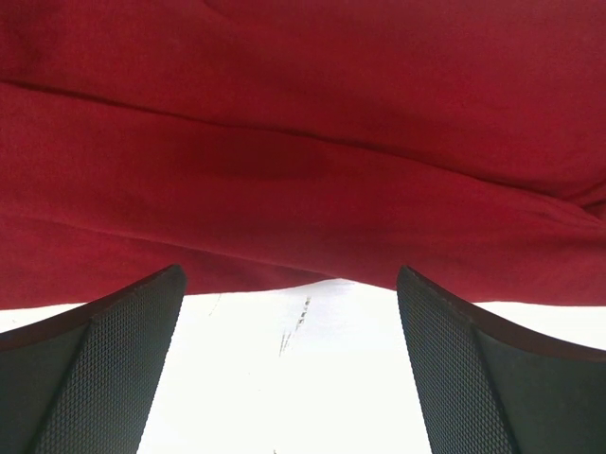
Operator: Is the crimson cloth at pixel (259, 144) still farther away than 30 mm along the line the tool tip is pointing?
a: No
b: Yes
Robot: b
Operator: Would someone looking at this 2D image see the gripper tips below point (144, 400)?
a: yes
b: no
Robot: b
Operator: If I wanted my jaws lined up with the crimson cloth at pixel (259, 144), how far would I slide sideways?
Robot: Left: 16 mm.
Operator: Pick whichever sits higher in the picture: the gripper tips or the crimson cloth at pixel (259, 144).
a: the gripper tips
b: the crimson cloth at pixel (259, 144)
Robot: b
